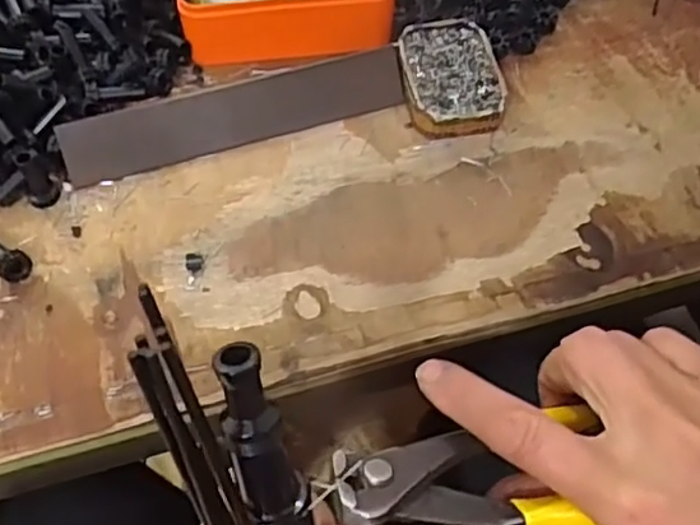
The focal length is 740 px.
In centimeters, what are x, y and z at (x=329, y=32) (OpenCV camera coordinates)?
(-1.4, -15.8, 50.5)

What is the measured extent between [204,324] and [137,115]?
14.2cm

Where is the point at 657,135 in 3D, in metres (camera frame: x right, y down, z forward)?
(0.198, -0.082, 0.474)

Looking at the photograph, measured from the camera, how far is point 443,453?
0.254m

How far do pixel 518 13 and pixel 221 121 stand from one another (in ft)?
0.719

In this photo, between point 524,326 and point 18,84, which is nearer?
point 524,326

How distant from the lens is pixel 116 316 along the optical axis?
40.6cm

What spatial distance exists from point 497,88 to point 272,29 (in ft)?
0.518

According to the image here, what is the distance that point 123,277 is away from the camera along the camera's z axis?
1.375 ft

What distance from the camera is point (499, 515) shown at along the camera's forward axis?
240 millimetres

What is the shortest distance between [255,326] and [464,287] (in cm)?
12.0

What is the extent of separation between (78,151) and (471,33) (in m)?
0.264

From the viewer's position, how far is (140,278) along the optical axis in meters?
0.419

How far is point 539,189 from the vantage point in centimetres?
45.4

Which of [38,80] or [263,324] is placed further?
[38,80]

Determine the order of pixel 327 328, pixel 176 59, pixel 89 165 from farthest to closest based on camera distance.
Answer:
1. pixel 176 59
2. pixel 89 165
3. pixel 327 328

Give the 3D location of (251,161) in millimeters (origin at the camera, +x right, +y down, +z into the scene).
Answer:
(-62, -64, 463)

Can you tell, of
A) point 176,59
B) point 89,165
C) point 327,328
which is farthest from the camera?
point 176,59

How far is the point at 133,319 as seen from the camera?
40.7 centimetres

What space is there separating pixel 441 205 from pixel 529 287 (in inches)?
2.86

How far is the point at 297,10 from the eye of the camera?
49.8cm

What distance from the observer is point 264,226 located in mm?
441
